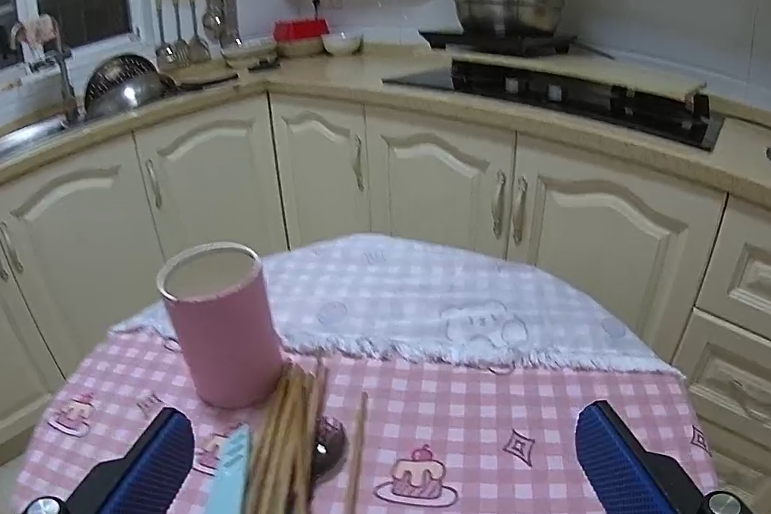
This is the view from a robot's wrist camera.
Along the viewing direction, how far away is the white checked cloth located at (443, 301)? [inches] 18.7 inches.
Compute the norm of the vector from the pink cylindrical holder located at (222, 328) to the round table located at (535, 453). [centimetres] 24.5 centimetres.
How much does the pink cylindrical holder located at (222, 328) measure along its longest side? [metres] 0.137 metres.
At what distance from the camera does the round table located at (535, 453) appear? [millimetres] 318 millimetres.
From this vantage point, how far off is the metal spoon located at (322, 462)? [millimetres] 317 millimetres.
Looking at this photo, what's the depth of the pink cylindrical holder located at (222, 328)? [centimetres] 32.6 centimetres.
